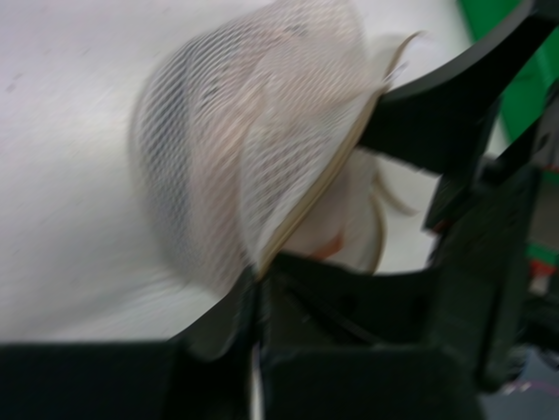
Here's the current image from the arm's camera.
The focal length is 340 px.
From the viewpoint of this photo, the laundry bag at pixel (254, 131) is 15.2 cm away.
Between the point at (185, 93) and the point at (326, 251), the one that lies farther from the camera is the point at (326, 251).
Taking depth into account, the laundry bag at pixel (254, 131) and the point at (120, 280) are 11.9 cm apart.
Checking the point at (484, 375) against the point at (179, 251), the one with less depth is the point at (484, 375).
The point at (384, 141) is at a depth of 18.9 cm.
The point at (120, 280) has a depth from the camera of 19.5 cm.
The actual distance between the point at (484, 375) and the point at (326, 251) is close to 13.9 cm.
